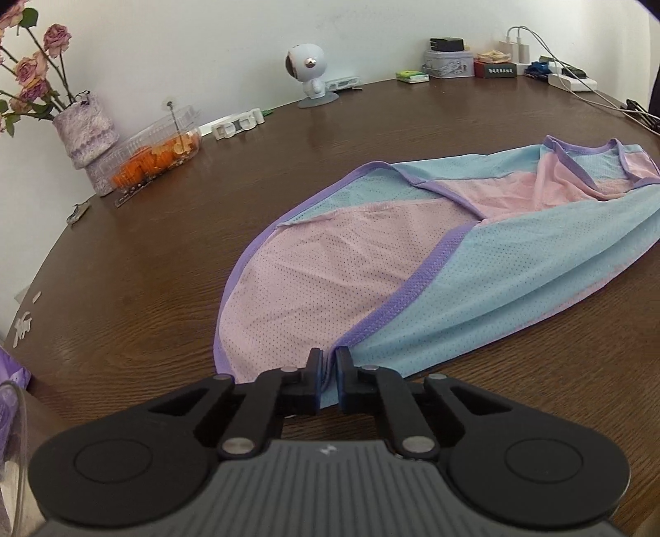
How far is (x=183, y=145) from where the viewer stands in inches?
19.86

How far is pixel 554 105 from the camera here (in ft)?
1.225

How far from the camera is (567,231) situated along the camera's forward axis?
0.164 meters

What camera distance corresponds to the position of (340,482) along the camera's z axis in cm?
5.0

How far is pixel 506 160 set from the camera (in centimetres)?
25.6

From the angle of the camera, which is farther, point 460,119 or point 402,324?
point 460,119

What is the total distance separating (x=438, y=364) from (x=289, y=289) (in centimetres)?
10.4

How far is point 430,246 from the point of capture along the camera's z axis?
197mm

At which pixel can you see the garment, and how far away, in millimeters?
[413, 289], 165 millimeters

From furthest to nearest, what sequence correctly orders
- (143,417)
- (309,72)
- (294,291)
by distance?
1. (309,72)
2. (294,291)
3. (143,417)

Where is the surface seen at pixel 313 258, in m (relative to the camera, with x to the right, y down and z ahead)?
(-0.012, -0.016, 0.213)

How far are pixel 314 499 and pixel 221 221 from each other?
306mm

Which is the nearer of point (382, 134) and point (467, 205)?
point (467, 205)

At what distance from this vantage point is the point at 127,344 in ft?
0.727

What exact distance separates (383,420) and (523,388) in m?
0.108

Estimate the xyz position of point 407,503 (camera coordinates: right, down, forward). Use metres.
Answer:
(0.014, 0.039, 0.043)

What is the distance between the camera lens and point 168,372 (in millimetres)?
193

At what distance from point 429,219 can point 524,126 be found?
277 millimetres
